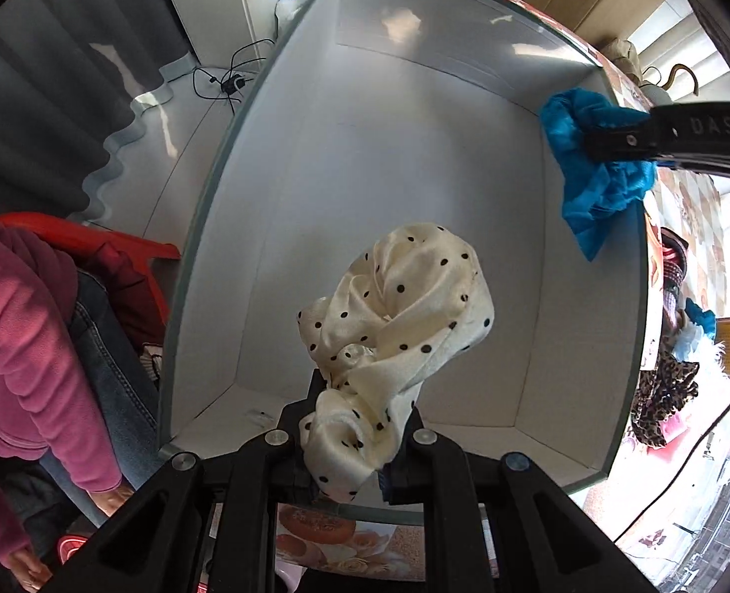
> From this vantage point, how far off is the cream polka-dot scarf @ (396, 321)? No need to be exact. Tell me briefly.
The cream polka-dot scarf @ (396, 321) sits 3 inches from the camera.
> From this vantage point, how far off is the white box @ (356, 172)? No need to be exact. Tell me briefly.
The white box @ (356, 172) sits 8 inches from the camera.
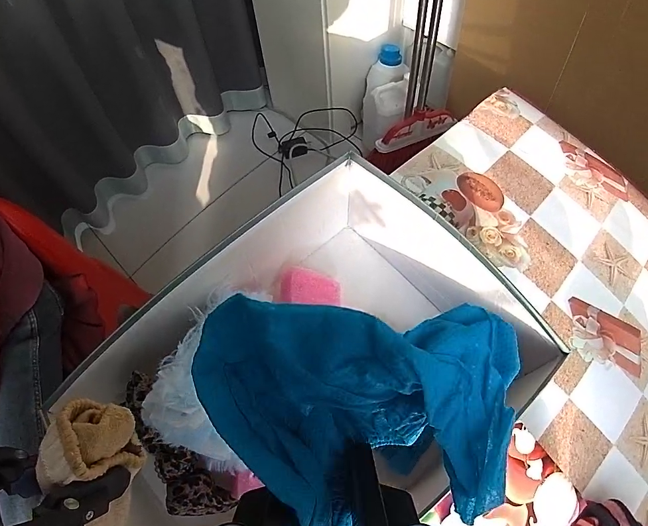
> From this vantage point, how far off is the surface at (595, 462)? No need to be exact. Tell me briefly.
The surface at (595, 462) sits 10 inches from the camera.
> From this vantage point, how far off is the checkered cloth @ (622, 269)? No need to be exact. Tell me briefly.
The checkered cloth @ (622, 269) sits 14 inches from the camera.
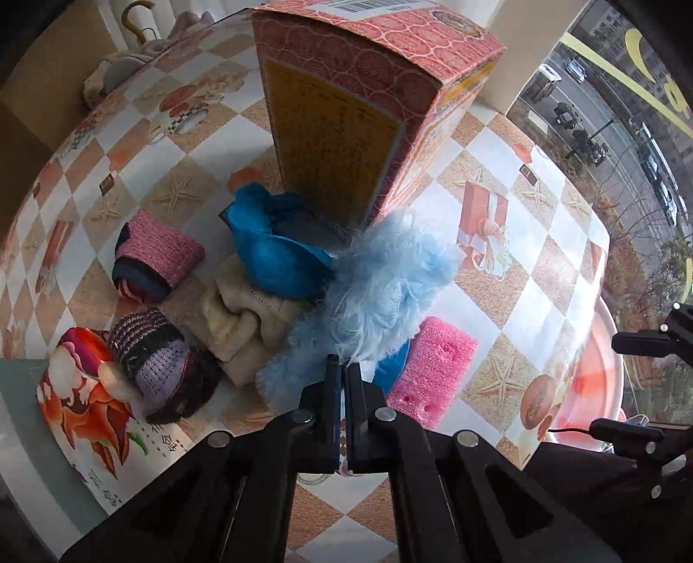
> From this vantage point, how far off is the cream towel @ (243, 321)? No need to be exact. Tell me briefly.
The cream towel @ (243, 321) sits 6 inches from the camera.
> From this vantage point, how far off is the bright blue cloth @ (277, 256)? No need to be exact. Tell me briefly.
The bright blue cloth @ (277, 256) sits 5 inches from the camera.
